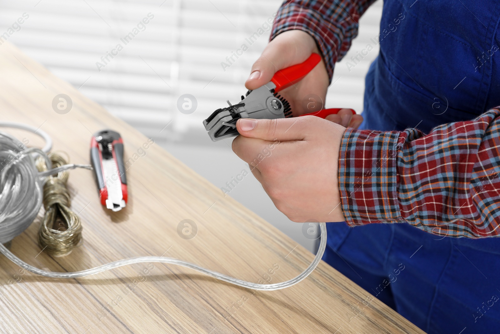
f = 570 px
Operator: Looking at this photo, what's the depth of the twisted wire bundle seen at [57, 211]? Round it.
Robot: ~68 centimeters
